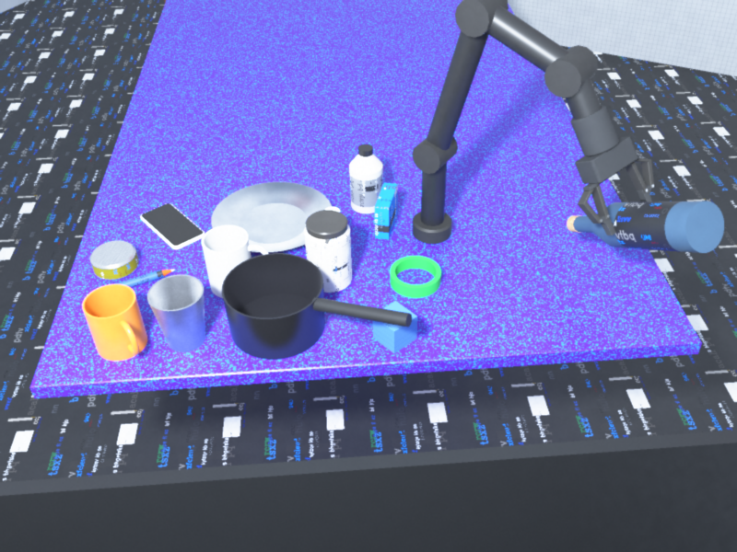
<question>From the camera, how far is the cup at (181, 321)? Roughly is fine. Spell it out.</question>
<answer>one hundred twenty-five centimetres</answer>
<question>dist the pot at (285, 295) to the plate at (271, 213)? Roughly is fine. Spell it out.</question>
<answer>twenty-six centimetres</answer>
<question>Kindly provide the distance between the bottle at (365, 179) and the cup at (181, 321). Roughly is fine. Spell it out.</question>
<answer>fifty centimetres</answer>
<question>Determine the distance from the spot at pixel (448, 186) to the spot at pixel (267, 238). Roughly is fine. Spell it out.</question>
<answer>forty-two centimetres</answer>
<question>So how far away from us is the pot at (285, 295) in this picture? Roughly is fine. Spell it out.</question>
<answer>one hundred forty centimetres</answer>
